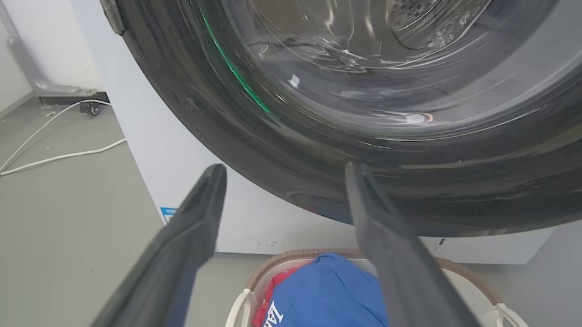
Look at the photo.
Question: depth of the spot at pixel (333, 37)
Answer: 0.330 meters.

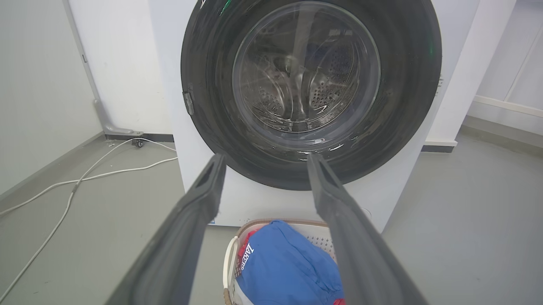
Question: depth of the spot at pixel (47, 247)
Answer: 0.602 meters.

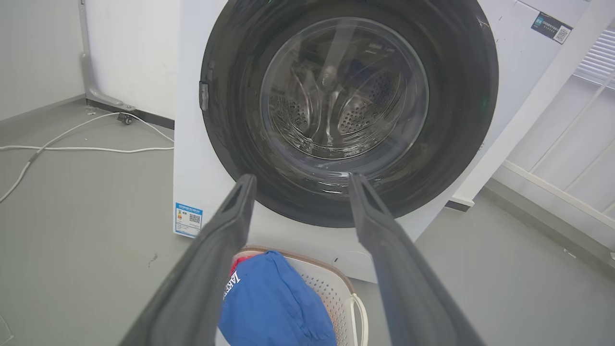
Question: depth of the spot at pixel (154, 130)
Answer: 1.063 meters.

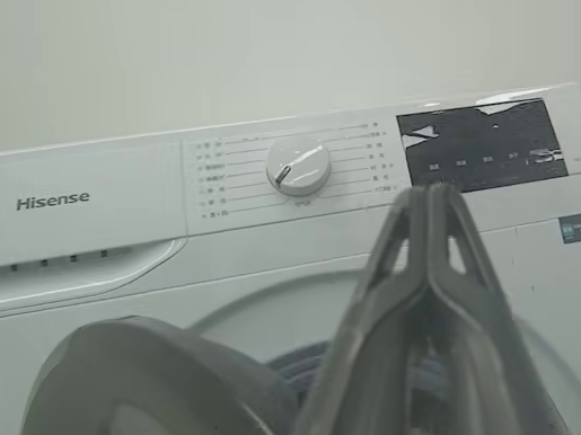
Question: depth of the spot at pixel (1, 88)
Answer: 1.074 meters.

